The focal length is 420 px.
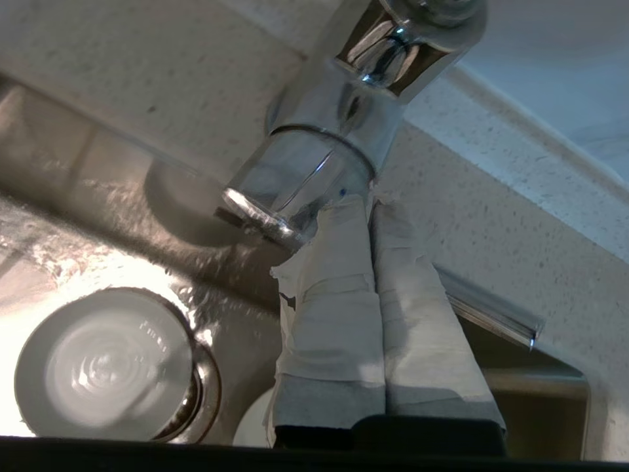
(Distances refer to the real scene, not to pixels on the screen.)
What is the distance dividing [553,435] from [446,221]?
20.2cm

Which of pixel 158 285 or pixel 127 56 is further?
pixel 158 285

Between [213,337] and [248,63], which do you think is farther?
[213,337]

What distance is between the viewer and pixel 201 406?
40.0 cm

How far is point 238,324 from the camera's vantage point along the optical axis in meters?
0.431

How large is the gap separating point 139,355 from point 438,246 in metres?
0.292

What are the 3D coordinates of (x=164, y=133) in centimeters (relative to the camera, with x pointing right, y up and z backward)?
(-7.9, 5.4, -22.6)

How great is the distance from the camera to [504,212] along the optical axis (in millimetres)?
304

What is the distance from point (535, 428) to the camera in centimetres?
34.4

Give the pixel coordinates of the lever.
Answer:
[487,314]

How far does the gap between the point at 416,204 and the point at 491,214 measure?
0.063 meters

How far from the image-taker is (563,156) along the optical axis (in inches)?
10.82

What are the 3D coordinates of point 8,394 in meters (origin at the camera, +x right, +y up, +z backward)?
(-0.259, -0.134, -0.359)

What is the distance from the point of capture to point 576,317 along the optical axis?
12.19 inches

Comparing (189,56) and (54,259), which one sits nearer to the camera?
(189,56)

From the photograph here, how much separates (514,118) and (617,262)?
17.1 cm

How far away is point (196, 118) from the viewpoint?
23.3 centimetres

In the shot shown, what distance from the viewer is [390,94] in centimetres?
17.8
